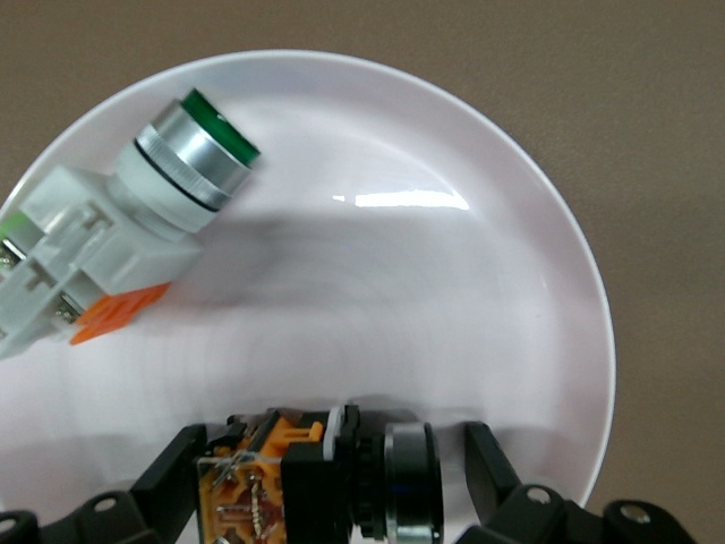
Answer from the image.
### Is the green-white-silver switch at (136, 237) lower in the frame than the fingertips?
No.

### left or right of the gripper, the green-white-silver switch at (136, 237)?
Left, I think.

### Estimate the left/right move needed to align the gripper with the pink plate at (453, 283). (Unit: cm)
4 cm to the right.

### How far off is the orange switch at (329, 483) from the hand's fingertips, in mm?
I estimate 47 mm.

